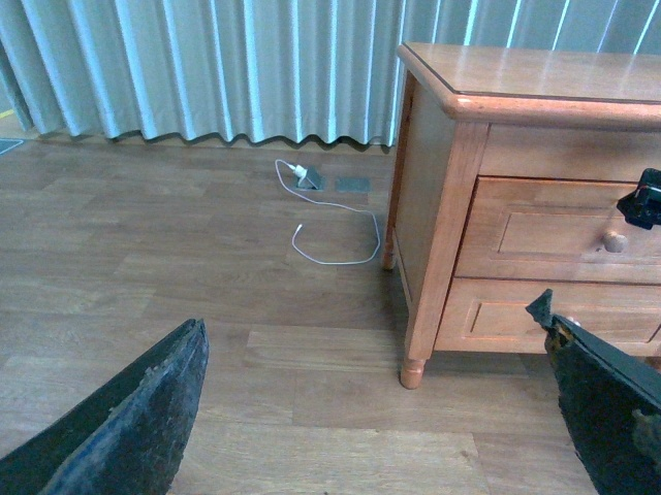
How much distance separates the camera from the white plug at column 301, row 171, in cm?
146.6 cm.
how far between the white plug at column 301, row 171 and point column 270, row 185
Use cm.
12.1 cm.
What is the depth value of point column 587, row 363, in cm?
8.4 cm.
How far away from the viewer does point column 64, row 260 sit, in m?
1.032 m.
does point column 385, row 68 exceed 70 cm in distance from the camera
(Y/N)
Y.
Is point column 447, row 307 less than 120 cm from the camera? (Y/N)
Y.
